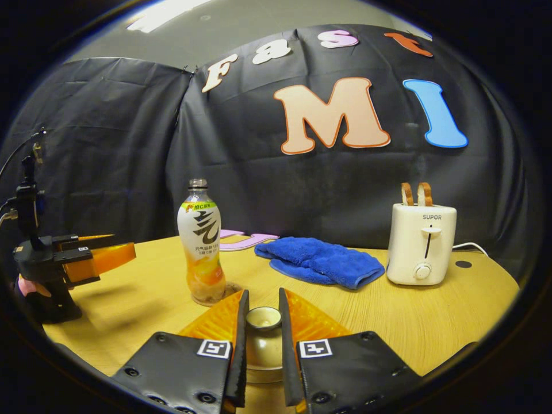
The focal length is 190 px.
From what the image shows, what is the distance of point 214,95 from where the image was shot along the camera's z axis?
0.786m

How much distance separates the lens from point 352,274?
30.1 centimetres

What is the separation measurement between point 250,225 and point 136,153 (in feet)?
2.645

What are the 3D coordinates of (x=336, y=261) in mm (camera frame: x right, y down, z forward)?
(128, 128, 357)

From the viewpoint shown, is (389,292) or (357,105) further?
(357,105)

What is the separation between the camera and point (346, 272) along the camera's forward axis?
311 millimetres

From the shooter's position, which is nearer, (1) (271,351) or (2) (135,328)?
(1) (271,351)

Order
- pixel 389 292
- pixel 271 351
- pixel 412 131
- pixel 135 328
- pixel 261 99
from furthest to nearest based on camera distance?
pixel 261 99
pixel 412 131
pixel 389 292
pixel 135 328
pixel 271 351

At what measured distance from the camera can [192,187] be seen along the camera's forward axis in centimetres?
22.3

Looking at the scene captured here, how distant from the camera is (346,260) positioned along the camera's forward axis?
352 mm

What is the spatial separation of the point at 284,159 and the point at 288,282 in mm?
477

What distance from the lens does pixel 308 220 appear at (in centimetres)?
64.2

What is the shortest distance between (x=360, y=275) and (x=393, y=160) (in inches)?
15.69

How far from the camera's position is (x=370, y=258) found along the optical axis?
375mm

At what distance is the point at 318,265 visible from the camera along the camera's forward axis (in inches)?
14.53

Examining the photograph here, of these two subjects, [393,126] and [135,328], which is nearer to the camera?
[135,328]

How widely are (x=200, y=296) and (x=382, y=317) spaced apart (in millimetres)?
281

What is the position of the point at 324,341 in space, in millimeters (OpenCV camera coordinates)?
(23, 69, 60)

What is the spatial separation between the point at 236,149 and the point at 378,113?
57.9 cm

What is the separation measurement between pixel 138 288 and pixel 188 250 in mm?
196

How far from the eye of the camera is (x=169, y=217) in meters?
0.976

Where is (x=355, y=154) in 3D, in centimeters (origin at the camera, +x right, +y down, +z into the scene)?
(25.3, -18.7, 52.3)

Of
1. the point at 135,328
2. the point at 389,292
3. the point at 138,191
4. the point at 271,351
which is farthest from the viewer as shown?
the point at 138,191
